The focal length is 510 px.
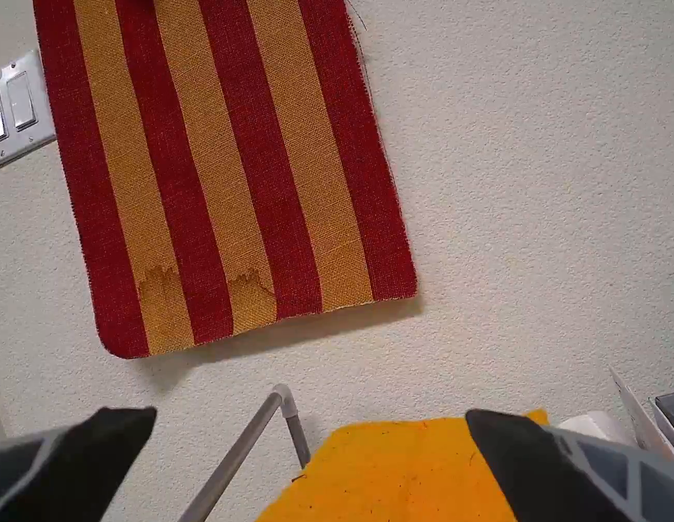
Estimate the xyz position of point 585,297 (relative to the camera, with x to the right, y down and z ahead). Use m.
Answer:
(0.236, 0.033, 0.472)

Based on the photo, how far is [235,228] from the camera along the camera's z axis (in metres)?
0.52

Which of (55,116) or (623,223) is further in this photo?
(55,116)

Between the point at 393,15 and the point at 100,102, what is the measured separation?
0.32 meters

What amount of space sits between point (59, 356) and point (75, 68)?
332 millimetres

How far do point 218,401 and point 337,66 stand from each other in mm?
369

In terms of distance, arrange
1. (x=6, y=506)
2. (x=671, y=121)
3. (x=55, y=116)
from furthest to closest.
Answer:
(x=55, y=116) → (x=671, y=121) → (x=6, y=506)

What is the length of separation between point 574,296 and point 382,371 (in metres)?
0.20

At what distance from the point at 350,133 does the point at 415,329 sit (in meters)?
0.20

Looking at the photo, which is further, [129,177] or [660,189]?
[129,177]

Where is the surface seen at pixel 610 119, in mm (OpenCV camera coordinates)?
(254, -133, 460)

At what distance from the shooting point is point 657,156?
1.491 feet

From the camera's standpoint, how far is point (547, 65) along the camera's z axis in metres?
0.47

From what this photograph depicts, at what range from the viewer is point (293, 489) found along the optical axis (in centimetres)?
29.9

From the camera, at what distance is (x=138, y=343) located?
0.50 metres

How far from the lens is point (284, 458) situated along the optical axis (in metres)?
0.53

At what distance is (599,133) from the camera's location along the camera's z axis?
46.2 cm

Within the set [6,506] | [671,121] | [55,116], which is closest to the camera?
[6,506]

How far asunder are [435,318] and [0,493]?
0.46 meters

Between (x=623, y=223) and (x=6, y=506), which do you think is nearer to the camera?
(x=6, y=506)

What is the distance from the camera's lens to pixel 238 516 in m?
0.54

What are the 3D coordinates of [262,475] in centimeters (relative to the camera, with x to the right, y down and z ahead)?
(-8.0, 23.4, 53.1)

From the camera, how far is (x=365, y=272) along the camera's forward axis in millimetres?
491
